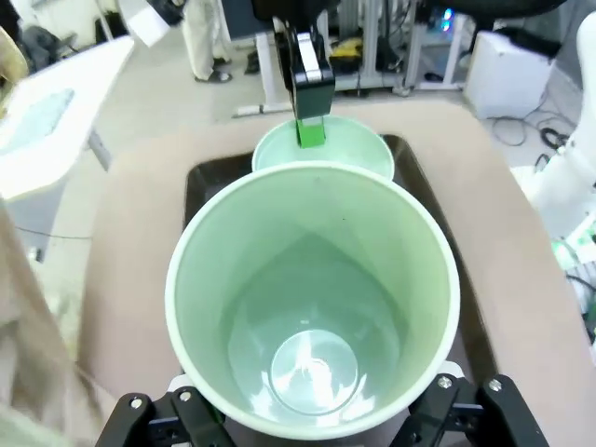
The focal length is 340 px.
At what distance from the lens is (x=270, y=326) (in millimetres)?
173

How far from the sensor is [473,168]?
427 mm

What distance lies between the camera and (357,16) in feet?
6.38

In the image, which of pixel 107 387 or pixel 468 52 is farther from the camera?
pixel 468 52

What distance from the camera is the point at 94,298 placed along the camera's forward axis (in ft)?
1.16

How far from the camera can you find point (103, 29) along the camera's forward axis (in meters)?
2.38

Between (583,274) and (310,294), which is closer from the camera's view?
(310,294)

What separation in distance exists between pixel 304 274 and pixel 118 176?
0.41 meters

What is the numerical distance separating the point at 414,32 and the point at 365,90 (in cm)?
51.3

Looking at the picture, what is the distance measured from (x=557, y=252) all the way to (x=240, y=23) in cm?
62.9

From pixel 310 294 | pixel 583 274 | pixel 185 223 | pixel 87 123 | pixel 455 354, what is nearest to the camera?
pixel 310 294

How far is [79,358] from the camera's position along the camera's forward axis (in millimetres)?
311

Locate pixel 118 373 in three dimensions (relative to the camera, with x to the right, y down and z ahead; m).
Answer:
(-0.189, 0.154, 0.304)

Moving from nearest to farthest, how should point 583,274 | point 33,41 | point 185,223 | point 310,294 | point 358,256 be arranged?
point 358,256, point 310,294, point 185,223, point 583,274, point 33,41

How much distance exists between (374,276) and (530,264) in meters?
0.32

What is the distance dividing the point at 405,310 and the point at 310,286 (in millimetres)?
52

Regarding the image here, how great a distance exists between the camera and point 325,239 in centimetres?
15.0

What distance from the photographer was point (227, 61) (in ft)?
7.44

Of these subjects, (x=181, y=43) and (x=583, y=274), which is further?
(x=181, y=43)

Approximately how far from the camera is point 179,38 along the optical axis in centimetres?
265.1

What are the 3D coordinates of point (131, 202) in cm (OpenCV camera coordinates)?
(-22.7, -3.7, 42.9)

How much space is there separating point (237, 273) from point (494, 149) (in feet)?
1.54

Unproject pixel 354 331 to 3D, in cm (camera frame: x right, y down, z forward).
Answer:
(3.2, 5.5, 17.5)
